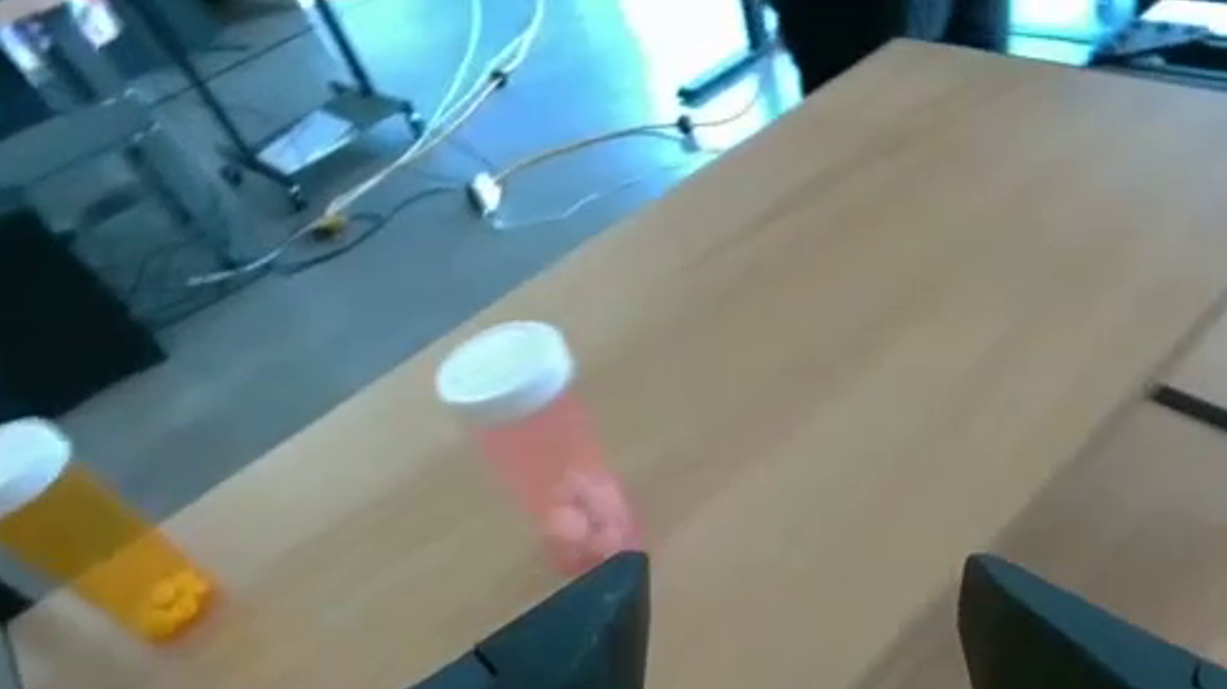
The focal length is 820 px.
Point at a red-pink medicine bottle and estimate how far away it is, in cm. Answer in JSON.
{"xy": [508, 367], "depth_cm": 17.1}
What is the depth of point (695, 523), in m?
0.213
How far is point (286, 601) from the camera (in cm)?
22.3
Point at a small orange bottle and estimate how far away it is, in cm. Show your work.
Position in the image: (8, 490)
Opposite edges: (47, 575), (102, 482)
Apparent span = √((102 - 47)² + (575 - 482)²) = 108 px
True span ≈ 2.5 cm
Distance = focal length · true span / apparent span = 820 · 2.5 / 108 = 19.0 cm
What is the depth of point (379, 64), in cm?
327.0
